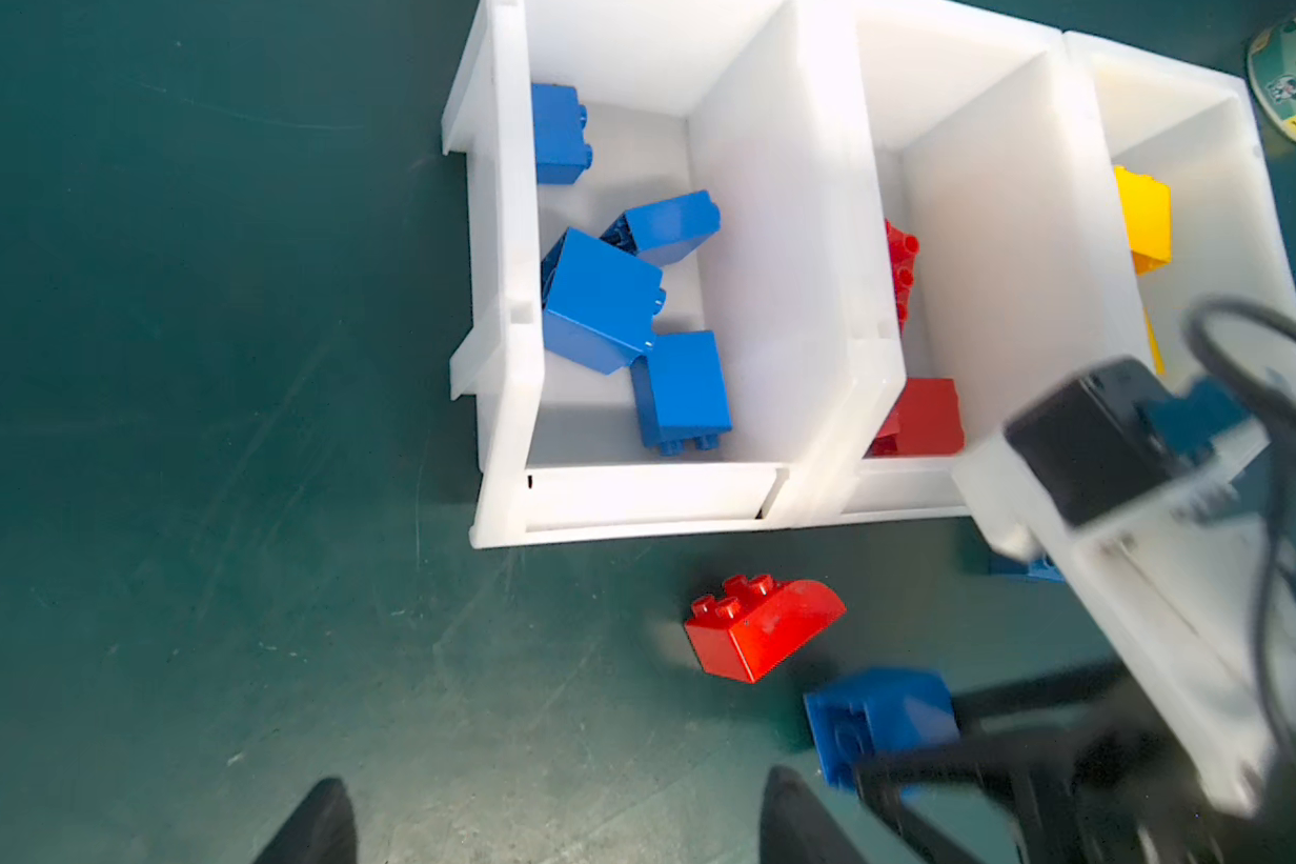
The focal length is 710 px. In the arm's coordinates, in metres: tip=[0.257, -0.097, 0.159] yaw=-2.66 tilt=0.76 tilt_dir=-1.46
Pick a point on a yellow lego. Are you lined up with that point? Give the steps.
Yellow lego: pixel (1146, 194)
Going straight down, the gripper lands at: (400, 644)
Gap right in the image ≈ 0.336 m
Gap up in the image ≈ 0.180 m
Image right, in the arm's axes = (cos(yaw), sin(yaw)) = (cos(-2.66), sin(-2.66)) = (-0.886, -0.463)
Image up, in the arm's axes = (-sin(yaw), cos(yaw)) = (0.463, -0.886)
Move = gap right × image right + gap up × image up = 0.336 × (-0.886, -0.463) + 0.180 × (0.463, -0.886) = (-0.214, -0.315) m
Goal = tip + move = (0.257, -0.097) + (-0.214, -0.315) = (0.043, -0.412) m
Length of the move = √((-0.214)² + (-0.315)²) = 0.381 m
Lined up (within 0.02 m)? 0.381 ≥ 0.02, so no
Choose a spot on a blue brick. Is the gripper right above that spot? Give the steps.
Blue brick: pixel (675, 378)
Going straight down, the gripper lands at: (400, 644)
Gap right in the image ≈ 0.096 m
Gap up in the image ≈ 0.085 m
Image right, in the arm's axes = (cos(yaw), sin(yaw)) = (cos(-2.66), sin(-2.66)) = (-0.886, -0.463)
Image up, in the arm's axes = (-sin(yaw), cos(yaw)) = (0.463, -0.886)
Move = gap right × image right + gap up × image up = 0.096 × (-0.886, -0.463) + 0.085 × (0.463, -0.886) = (-0.046, -0.120) m
Goal = tip + move = (0.257, -0.097) + (-0.046, -0.120) = (0.211, -0.217) m
Length of the move = √((-0.046)² + (-0.120)²) = 0.129 m
Lined up (within 0.02 m)? 0.129 ≥ 0.02, so no
